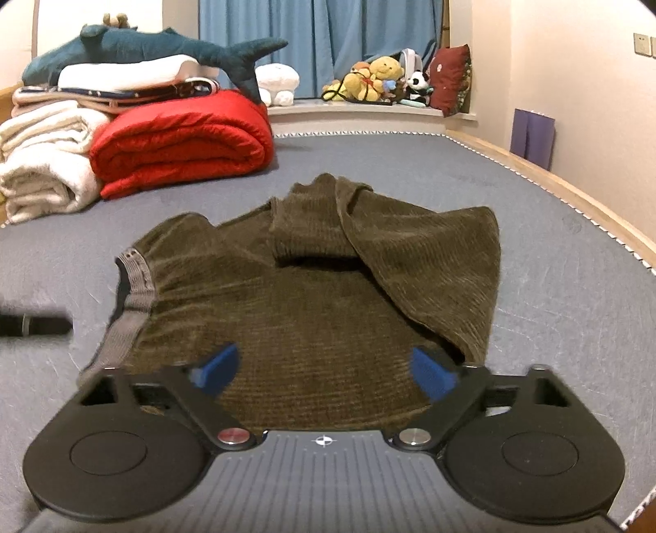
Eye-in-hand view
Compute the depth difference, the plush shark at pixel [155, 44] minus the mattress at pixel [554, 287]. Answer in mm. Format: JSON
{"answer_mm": 288}
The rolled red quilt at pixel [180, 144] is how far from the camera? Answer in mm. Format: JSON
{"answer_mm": 739}
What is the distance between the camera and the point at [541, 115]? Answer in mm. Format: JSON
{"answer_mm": 1066}
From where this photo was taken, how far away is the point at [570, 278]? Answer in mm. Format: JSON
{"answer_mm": 422}
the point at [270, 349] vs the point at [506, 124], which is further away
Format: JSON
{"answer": "point at [506, 124]"}
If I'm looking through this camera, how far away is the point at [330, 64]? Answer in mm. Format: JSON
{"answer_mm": 1658}
